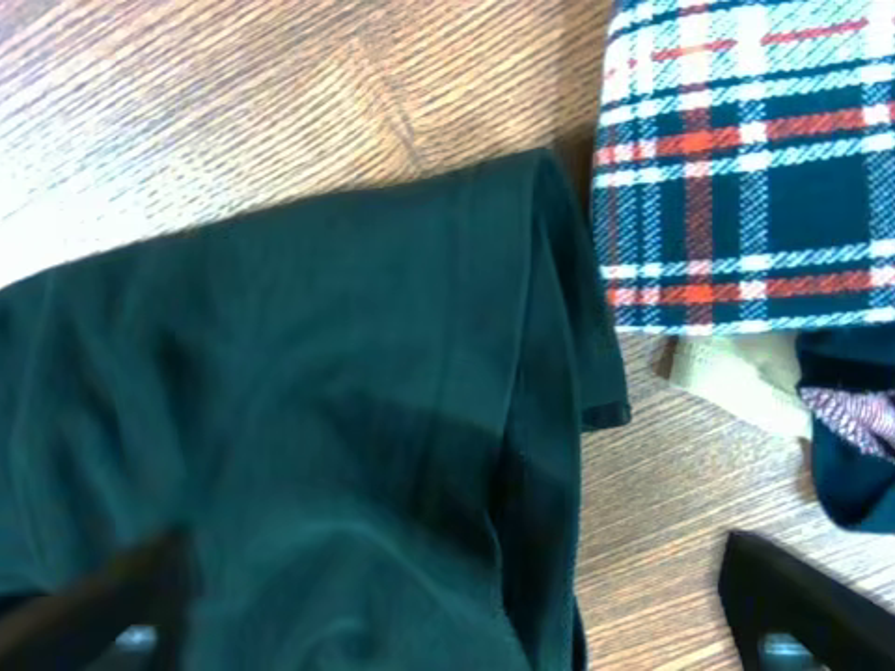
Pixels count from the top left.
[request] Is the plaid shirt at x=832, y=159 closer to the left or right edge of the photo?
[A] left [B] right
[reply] B
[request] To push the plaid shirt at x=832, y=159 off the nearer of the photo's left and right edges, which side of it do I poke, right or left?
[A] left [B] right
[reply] A
